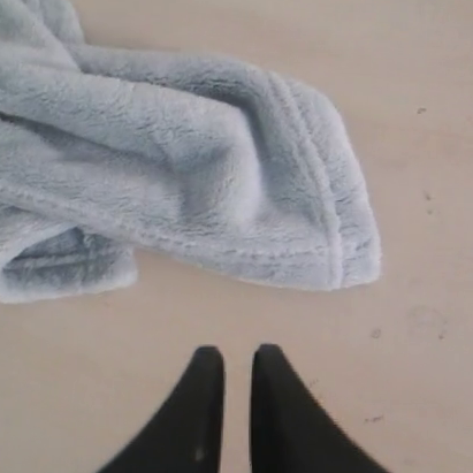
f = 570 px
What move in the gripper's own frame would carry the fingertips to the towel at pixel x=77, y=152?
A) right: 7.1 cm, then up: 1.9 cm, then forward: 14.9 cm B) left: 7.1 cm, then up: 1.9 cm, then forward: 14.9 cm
B)
